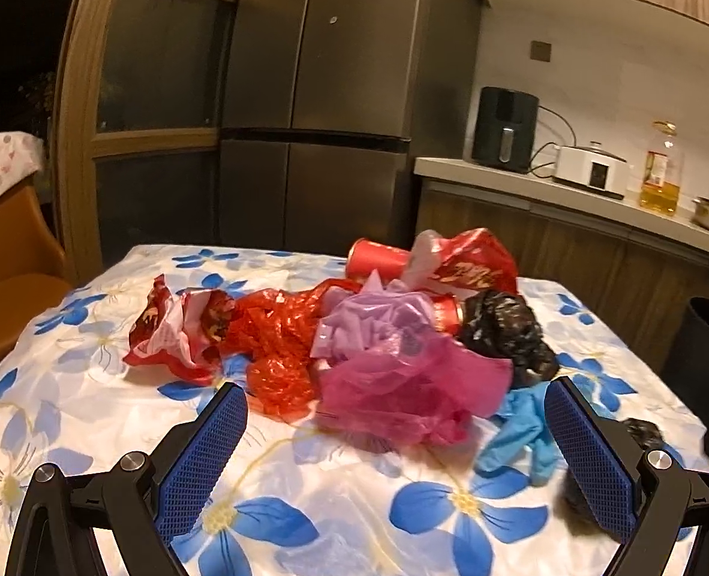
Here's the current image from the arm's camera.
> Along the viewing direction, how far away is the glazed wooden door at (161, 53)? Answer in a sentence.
I'd estimate 92.0 cm.
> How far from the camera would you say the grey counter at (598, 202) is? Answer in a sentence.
The depth is 76.7 cm.
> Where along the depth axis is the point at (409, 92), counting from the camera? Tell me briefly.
Estimated at 83.0 cm.
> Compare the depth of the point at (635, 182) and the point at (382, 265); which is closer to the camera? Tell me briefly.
The point at (382, 265), it seems.
